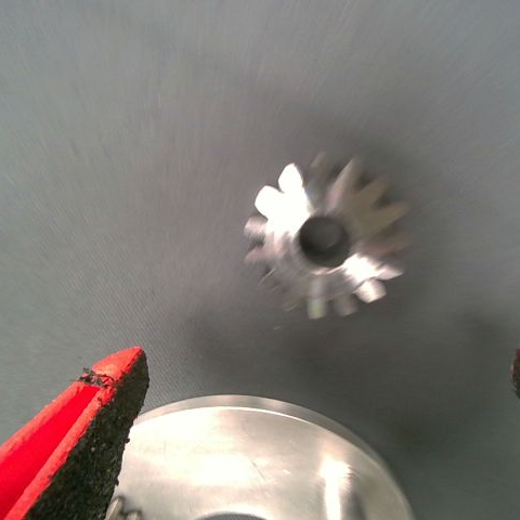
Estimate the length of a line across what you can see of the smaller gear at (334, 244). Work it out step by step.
Actual span ≈ 4.7 cm
Opposite edges: (278, 182), (381, 296)
Span in pixels = √((381 - 278)² + (296 - 182)²) = 154 px
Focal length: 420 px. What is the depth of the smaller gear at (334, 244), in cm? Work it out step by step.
Depth = focal length × actual span / span in pixels = 420 × 4.7 / 154 = 12.8 cm
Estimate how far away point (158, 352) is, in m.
0.14
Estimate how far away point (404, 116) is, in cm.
12.2
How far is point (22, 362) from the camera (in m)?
0.14
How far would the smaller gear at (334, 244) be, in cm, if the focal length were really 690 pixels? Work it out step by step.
Depth = focal length × actual span / span in pixels = 690 × 4.7 / 154 = 21.1 cm
